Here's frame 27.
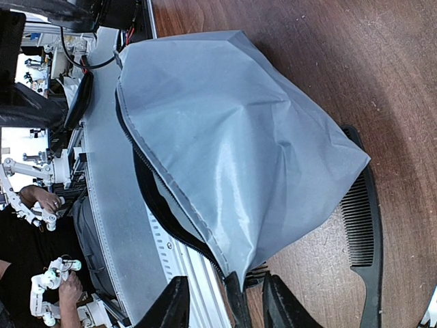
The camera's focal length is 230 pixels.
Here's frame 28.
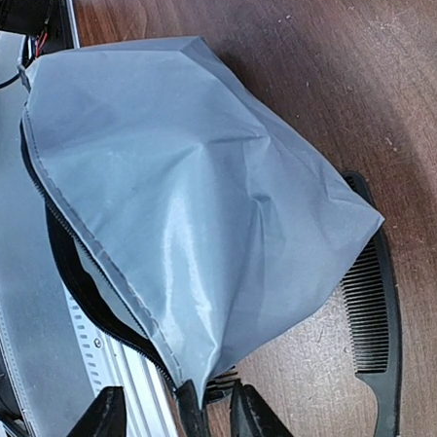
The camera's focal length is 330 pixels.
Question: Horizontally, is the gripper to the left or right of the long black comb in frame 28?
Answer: left

